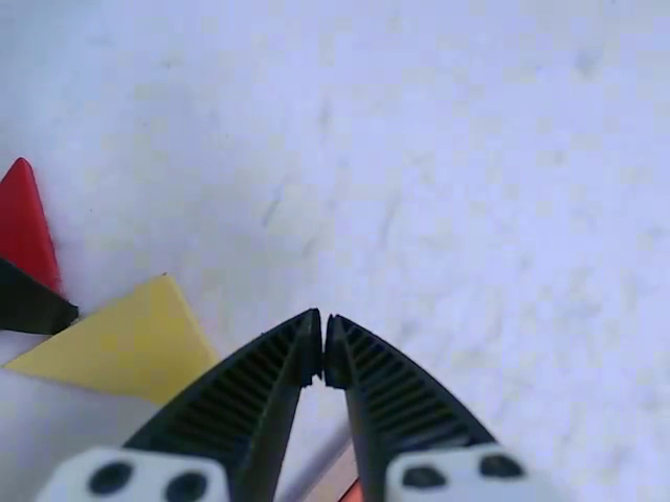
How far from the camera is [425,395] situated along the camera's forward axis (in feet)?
0.316

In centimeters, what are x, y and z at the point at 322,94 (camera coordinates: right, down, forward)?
(-1.0, -7.5, 22.5)

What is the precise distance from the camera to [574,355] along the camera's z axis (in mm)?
202

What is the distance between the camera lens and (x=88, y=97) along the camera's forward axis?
21.6cm

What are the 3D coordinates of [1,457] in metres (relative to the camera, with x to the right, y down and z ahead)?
(-0.127, 0.077, 0.173)

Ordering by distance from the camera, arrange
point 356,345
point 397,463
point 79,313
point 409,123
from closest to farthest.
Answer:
point 397,463
point 356,345
point 79,313
point 409,123

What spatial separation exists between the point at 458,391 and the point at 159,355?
0.121 meters

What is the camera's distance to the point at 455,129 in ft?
0.742

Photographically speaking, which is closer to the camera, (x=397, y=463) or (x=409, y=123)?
(x=397, y=463)

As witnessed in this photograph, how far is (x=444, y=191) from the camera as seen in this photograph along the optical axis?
0.713ft

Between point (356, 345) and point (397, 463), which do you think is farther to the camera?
point (356, 345)

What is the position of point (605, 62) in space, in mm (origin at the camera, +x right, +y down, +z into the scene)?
(135, -97, 243)

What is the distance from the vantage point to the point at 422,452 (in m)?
0.079

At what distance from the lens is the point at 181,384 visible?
185mm

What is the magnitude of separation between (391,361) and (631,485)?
0.494 feet

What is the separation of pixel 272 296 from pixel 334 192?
5.4 centimetres

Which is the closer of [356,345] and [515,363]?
[356,345]

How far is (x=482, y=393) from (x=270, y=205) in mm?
120

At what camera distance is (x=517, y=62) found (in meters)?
0.239

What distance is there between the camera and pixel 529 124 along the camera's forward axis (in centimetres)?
23.0

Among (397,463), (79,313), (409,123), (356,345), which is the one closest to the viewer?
(397,463)

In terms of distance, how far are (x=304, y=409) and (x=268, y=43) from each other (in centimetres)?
17.1

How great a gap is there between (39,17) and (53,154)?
0.247 ft
